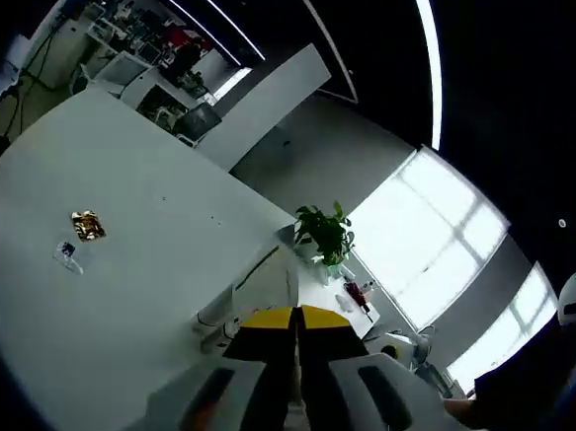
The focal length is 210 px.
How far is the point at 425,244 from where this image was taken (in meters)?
2.082

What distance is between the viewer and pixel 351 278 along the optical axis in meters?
1.705

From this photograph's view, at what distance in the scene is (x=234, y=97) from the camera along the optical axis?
2560 millimetres

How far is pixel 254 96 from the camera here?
2515 mm

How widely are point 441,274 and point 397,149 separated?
5.958 feet

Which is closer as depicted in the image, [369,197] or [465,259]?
[465,259]

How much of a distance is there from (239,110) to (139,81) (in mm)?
1477

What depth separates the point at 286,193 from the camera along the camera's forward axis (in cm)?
323.1

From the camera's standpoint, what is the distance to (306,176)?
3166 mm

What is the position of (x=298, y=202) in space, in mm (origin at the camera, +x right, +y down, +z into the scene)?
(161, -190, 3084)

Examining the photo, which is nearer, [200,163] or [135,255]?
[135,255]

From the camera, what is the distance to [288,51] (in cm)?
242.7

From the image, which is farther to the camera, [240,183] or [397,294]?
[397,294]

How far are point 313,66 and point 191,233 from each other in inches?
122.74

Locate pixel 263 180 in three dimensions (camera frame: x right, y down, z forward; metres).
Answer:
(-0.422, -0.589, 3.510)

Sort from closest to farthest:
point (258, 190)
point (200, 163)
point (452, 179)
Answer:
1. point (200, 163)
2. point (452, 179)
3. point (258, 190)

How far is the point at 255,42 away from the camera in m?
3.631

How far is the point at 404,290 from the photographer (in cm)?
204.4

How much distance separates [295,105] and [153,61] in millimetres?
2707

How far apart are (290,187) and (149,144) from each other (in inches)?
104.43

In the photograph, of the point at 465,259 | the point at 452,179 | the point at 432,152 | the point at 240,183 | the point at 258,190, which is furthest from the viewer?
the point at 258,190

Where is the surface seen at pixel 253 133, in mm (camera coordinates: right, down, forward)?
(-524, -1236, 2949)

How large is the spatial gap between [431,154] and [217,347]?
10.278 ft
